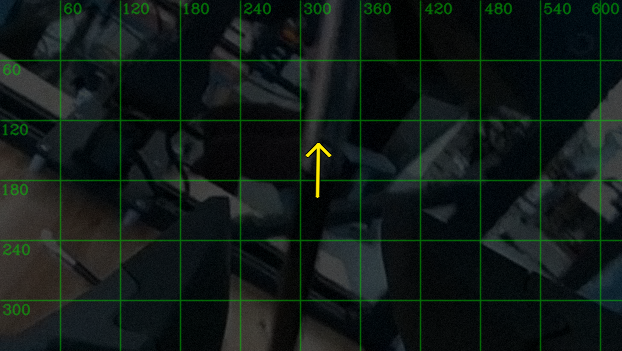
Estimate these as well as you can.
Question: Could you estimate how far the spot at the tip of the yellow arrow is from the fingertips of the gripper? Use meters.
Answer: 0.026 m.

